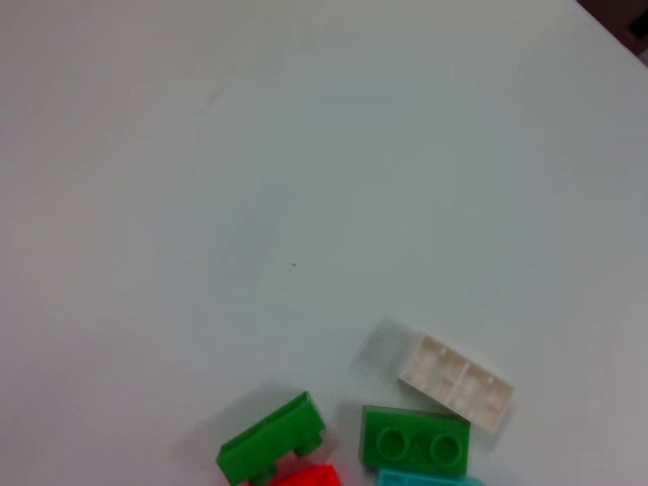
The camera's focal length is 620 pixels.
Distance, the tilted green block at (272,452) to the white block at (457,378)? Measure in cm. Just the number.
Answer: 5.7
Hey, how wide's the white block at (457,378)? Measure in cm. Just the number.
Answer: 1.5
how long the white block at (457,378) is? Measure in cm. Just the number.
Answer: 3.2
